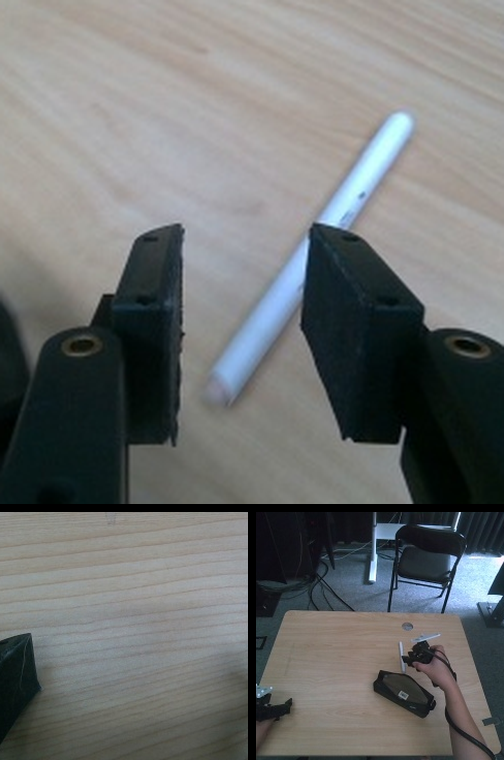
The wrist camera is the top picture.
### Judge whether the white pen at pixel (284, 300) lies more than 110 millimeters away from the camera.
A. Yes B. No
A

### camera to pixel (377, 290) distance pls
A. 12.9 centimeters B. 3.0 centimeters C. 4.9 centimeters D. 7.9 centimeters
D

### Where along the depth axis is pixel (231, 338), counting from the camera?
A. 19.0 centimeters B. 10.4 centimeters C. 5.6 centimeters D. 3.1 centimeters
A

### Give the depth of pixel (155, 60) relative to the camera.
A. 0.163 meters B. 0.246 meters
B

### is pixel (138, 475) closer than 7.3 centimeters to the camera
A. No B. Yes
A

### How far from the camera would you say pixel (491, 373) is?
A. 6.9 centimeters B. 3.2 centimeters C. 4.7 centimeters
A

